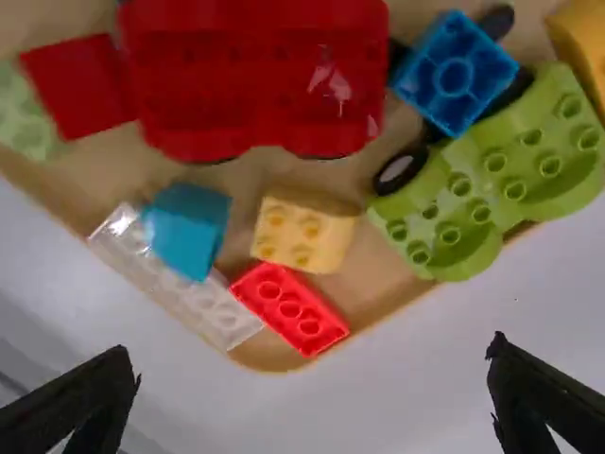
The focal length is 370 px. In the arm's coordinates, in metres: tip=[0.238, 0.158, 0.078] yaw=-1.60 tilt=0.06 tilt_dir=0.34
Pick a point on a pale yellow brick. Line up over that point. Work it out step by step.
Pale yellow brick: pixel (302, 235)
Where the gripper would land: (315, 233)
Gap right in the picture ≈ -0.007 m
Gap up in the picture ≈ -0.001 m
Picture right, in the arm's axes = (cos(yaw), sin(yaw)) = (cos(-1.60), sin(-1.60)) = (-0.029, -1.000)
Picture up, in the arm's axes = (-sin(yaw), cos(yaw)) = (1.000, -0.029)
Move = gap right * picture right + gap up * picture up = -0.007 * (-0.029, -1.000) + (-0.001) * (1.000, -0.029) = (-0.001, 0.007) m
Target = tip + move = (0.238, 0.158) + (-0.001, 0.007) = (0.237, 0.165) m
Distance to move = sqrt((-0.001)^2 + 0.007^2) = 0.007 m
Lined up before moving (within 0.02 m)? 0.007 < 0.02, so yes
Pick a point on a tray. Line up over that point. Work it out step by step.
Tray: pixel (373, 283)
Where the gripper would land: (315, 233)
Gap right in the picture ≈ 0.032 m
Gap up in the picture ≈ -0.041 m
Picture right, in the arm's axes = (cos(yaw), sin(yaw)) = (cos(-1.60), sin(-1.60)) = (-0.029, -1.000)
Picture up, in the arm's axes = (-sin(yaw), cos(yaw)) = (1.000, -0.029)
Move = gap right * picture right + gap up * picture up = 0.032 * (-0.029, -1.000) + (-0.041) * (1.000, -0.029) = (-0.042, -0.031) m
Target = tip + move = (0.238, 0.158) + (-0.042, -0.031) = (0.196, 0.127) m
Distance to move = sqrt((-0.042)^2 + (-0.031)^2) = 0.052 m
Lined up before moving (within 0.02 m)? 0.052 >= 0.02, so no
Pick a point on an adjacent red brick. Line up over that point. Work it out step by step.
Adjacent red brick: pixel (288, 308)
Where the gripper would land: (315, 233)
Gap right in the picture ≈ -0.016 m
Gap up in the picture ≈ -0.049 m
Picture right, in the arm's axes = (cos(yaw), sin(yaw)) = (cos(-1.60), sin(-1.60)) = (-0.029, -1.000)
Picture up, in the arm's axes = (-sin(yaw), cos(yaw)) = (1.000, -0.029)
Move = gap right * picture right + gap up * picture up = -0.016 * (-0.029, -1.000) + (-0.049) * (1.000, -0.029) = (-0.049, 0.017) m
Target = tip + move = (0.238, 0.158) + (-0.049, 0.017) = (0.189, 0.175) m
Distance to move = sqrt((-0.049)^2 + 0.017^2) = 0.052 m
Lined up before moving (within 0.02 m)? 0.052 >= 0.02, so no
